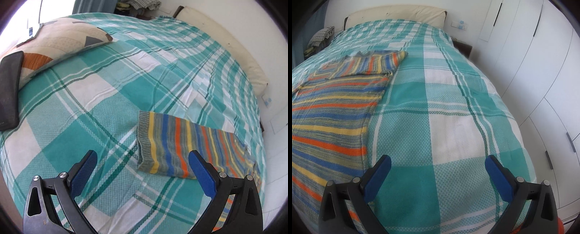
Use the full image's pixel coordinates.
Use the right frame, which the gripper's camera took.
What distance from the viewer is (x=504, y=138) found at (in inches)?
6.56

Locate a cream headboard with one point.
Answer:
(396, 13)

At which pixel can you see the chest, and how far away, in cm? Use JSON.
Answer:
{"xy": [372, 65], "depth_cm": 24.7}

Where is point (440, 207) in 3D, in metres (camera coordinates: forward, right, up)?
(0.093, 0.003, -0.089)

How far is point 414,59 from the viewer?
0.311 meters

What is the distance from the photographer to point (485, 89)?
26.5 cm

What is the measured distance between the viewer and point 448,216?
8.8cm

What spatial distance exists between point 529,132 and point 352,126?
98.6 cm

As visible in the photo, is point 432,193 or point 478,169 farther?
point 478,169

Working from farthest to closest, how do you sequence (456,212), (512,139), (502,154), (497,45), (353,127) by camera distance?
1. (497,45)
2. (512,139)
3. (502,154)
4. (353,127)
5. (456,212)

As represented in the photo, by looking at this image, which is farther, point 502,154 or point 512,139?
point 512,139

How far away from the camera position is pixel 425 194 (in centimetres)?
9.9

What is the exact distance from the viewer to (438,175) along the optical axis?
11.5 cm

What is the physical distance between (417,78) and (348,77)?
19.1 centimetres

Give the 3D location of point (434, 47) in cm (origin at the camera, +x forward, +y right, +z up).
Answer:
(44.3, -1.7, 36.8)

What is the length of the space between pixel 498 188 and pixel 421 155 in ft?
0.297

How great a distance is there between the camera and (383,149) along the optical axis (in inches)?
4.70

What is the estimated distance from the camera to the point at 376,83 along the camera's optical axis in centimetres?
19.3

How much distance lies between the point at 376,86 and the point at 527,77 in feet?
3.390
